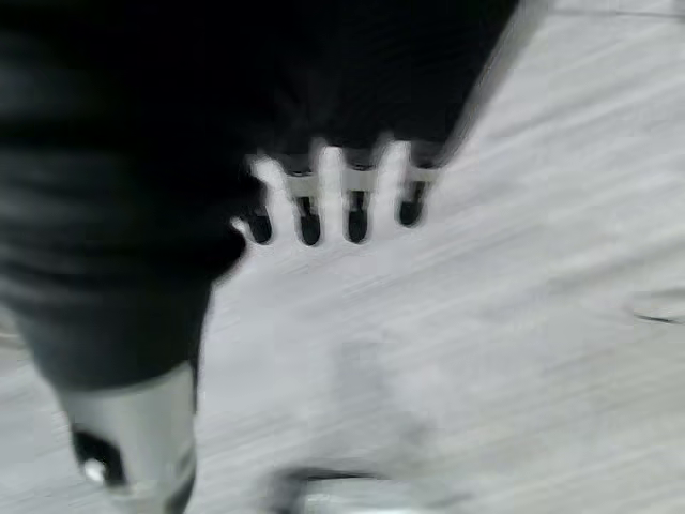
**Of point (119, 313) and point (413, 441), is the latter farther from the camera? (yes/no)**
Yes

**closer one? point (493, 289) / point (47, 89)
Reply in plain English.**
It looks like point (47, 89) is nearer.

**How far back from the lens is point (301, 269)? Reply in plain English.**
That's 67.5 cm.

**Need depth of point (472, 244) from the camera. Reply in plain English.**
It's roughly 63.7 cm from the lens.

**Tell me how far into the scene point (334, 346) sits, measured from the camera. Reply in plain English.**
That's 63.6 cm.

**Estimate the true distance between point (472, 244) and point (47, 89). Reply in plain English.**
I'd say 67.4 cm.

